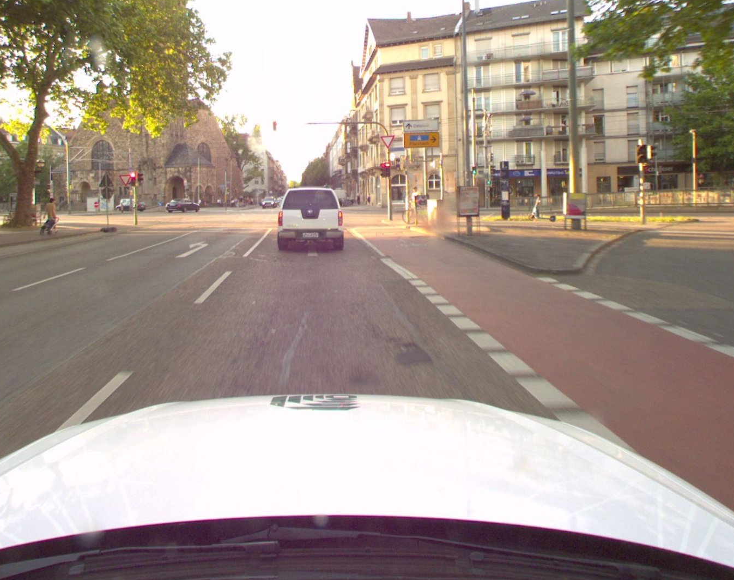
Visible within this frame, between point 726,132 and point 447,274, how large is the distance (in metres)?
51.2

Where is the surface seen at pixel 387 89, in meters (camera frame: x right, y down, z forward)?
(2.22, -22.54, 58.00)

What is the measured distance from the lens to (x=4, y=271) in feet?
38.0

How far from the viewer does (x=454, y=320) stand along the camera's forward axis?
21.7ft

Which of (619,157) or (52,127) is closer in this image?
(52,127)

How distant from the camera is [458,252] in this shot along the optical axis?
44.8ft

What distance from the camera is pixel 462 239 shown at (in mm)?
15245

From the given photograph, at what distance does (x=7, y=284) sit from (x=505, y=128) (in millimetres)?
53208

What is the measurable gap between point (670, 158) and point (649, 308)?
55.0 meters

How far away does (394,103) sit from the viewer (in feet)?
190

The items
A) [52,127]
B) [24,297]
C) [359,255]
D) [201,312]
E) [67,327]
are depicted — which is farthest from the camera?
[52,127]

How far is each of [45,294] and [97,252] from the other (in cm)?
776

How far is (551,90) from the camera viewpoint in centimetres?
5449

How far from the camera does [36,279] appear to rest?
10013 millimetres

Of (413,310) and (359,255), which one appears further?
(359,255)

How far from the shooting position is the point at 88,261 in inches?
509

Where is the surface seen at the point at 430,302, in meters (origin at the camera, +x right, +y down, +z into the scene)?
(0.82, 0.14, 7.59)

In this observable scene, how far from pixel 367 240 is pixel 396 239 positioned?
104 cm

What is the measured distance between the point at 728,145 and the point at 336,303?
5163cm

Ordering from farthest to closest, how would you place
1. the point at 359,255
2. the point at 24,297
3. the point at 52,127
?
the point at 52,127
the point at 359,255
the point at 24,297

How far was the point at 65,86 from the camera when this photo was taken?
94.5ft

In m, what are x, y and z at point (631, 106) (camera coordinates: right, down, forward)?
(26.89, -18.82, 55.38)

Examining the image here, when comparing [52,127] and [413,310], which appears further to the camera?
[52,127]
